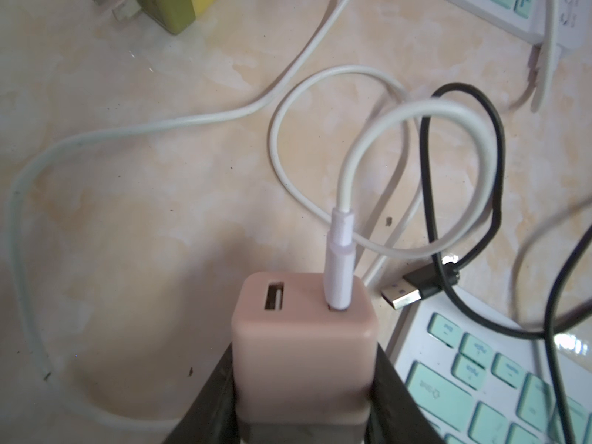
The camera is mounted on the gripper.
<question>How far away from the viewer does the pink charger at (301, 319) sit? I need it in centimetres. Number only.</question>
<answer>6.2</answer>
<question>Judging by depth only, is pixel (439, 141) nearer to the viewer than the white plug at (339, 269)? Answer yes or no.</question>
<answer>no</answer>
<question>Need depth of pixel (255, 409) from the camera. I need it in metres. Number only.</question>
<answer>0.063</answer>
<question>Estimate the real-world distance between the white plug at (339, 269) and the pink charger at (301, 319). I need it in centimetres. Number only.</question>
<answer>1.5</answer>
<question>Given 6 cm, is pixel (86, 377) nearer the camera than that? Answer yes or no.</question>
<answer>no</answer>
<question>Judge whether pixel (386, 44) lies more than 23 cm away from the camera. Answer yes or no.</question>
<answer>no</answer>
